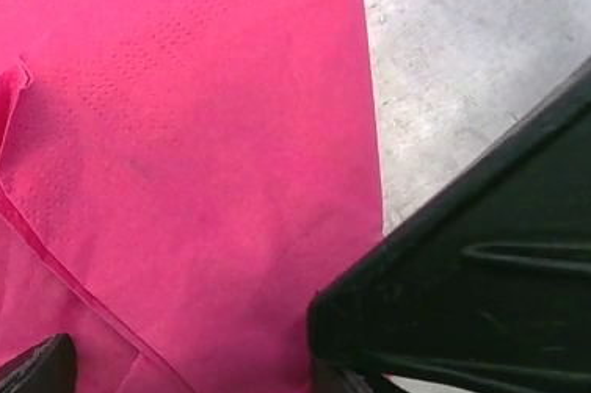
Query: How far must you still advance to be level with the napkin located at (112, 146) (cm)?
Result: Approximately 3.7 cm.
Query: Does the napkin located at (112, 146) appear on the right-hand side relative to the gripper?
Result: No.
